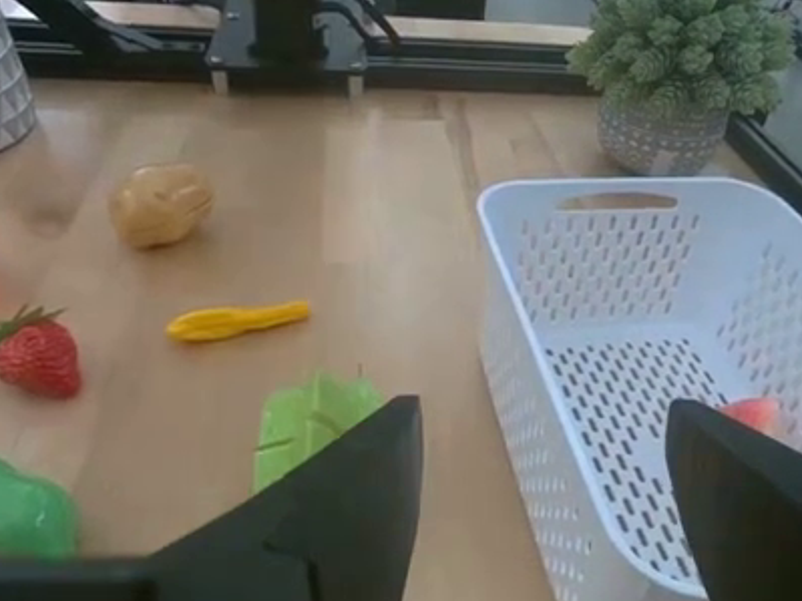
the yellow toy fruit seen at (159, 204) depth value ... 13.8in
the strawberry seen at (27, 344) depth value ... 10.6in
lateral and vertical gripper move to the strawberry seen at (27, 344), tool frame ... left: 7.9in; down: 1.8in
